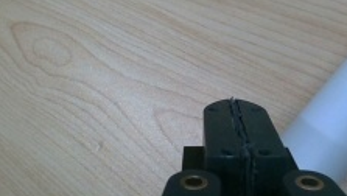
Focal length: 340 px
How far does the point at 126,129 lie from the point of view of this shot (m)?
0.144 metres
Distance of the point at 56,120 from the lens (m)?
0.153 metres
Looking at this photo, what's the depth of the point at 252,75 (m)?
0.145 metres
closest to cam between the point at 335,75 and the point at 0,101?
the point at 335,75
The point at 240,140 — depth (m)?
0.085 metres
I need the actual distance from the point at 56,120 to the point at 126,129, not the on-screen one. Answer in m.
0.033 metres
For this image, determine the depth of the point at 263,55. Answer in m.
0.148 metres
